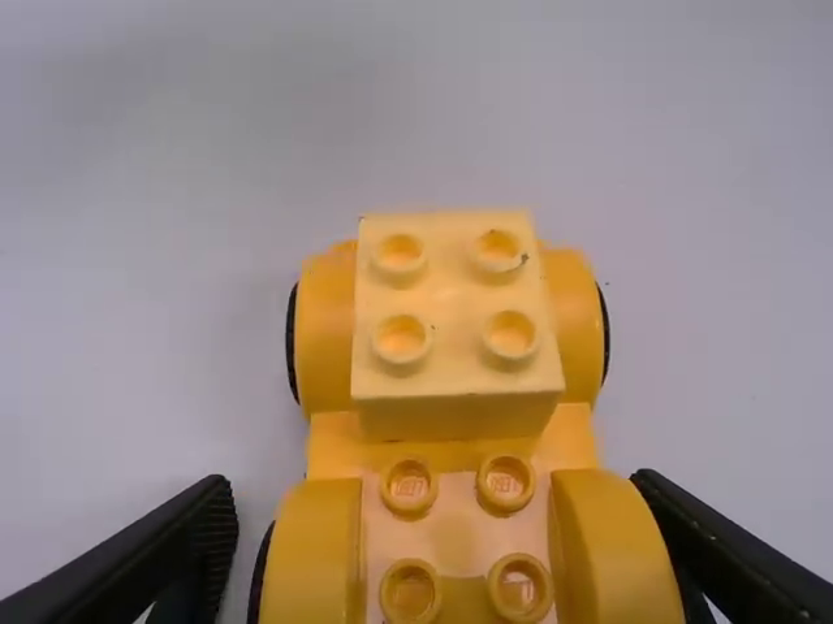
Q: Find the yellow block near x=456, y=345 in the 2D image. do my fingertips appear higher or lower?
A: lower
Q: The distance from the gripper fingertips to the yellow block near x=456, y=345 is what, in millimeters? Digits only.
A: 34
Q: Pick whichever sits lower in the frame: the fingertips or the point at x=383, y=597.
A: the point at x=383, y=597
